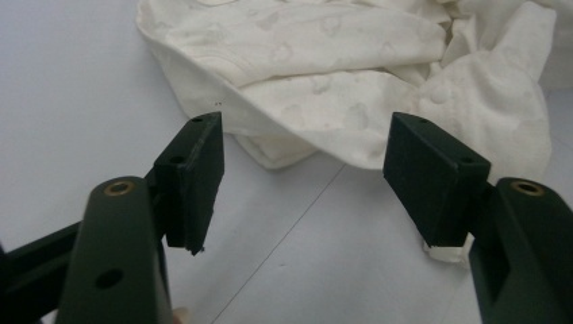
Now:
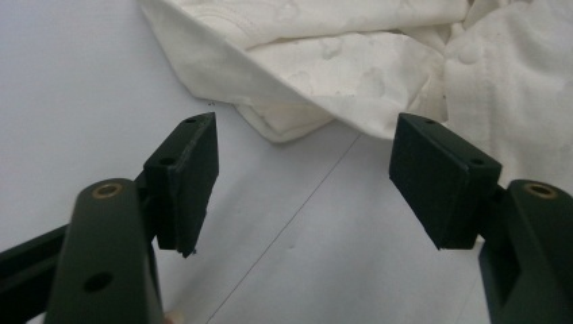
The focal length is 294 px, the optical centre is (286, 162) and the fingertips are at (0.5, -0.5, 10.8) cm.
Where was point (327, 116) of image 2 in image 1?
[313, 148]
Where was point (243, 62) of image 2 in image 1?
[240, 100]
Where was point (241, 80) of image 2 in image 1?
[238, 114]
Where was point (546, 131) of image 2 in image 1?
[505, 164]
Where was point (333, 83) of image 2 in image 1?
[322, 115]
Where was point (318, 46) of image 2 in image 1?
[309, 83]
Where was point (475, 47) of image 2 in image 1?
[444, 89]
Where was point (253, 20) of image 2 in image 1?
[251, 61]
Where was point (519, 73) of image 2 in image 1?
[481, 113]
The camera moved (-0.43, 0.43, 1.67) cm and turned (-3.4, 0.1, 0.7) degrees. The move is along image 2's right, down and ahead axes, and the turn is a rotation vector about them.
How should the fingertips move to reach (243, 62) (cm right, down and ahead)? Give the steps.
Match in image 1: (240, 100)
Lens distortion: small
With the camera's turn undone = (240, 100) rotated by (3.4, -0.1, -0.7) degrees = (238, 82)
Shift in y = 82 − 62 = 20 px
Pixels from centre = 82 − 162 = -80 px
Depth = (focal length × move down − pixels from centre × move ahead) / shift = (294 × 0.43 − (-80) × 1.67) / 20 = (126.42 − (-133.6)) / 20 = 260.02 / 20 = 13.0 cm
Right of the camera = (x − centre x) × depth / focal length = (243 − 286) × 13.0 / 294 = -1.9 cm
Down from the camera = (y − centre y) × depth / focal length = (62 − 162) × 13.0 / 294 = -4.4 cm
Offset = (right, down, depth) − fingertips = (-1.9, -4.4, 13.0) − (0.5, -0.5, 10.8) = (-2.4, -3.9, 2.2) cm
Would closing now pinch that exact spot? no
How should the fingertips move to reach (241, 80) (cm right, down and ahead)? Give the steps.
Match in image 1: (238, 114)
Lens distortion: small, but the parallax is too slight for a reliable depth
Estimated depth ≈ 13.6 cm
Right of the camera = (x − centre x) × depth / focal length = (241 − 286) × 13.6 / 294 = -2.1 cm
Down from the camera = (y − centre y) × depth / focal length = (80 − 162) × 13.6 / 294 = -3.8 cm
Offset = (right, down, depth) − fingertips = (-2.1, -3.8, 13.6) − (0.5, -0.5, 10.8) = (-2.6, -3.3, 2.8) cm
Would closing now pinch that exact spot? no
